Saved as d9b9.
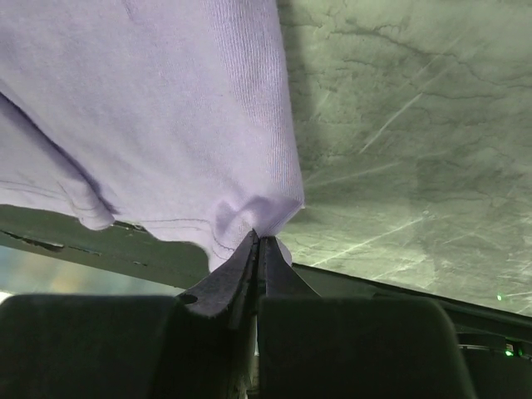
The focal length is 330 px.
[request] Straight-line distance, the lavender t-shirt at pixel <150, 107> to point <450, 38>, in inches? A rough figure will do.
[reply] 4 in.
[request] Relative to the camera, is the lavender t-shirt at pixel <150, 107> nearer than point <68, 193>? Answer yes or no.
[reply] Yes.
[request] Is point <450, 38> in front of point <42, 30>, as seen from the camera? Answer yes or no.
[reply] Yes.
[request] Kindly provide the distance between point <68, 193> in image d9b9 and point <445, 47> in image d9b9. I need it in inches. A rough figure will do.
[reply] 7 in.
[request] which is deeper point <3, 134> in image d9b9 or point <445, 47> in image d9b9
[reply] Point <3, 134> in image d9b9.
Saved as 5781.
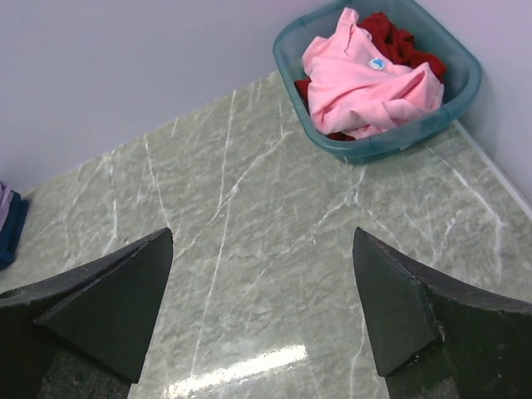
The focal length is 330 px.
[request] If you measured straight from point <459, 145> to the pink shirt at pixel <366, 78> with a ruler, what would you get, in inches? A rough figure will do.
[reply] 7 in.
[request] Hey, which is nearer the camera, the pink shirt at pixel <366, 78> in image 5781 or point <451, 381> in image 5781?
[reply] Point <451, 381> in image 5781.
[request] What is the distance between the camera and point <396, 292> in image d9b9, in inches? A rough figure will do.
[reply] 9 in.
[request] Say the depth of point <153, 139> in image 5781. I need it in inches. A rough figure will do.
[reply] 30 in.
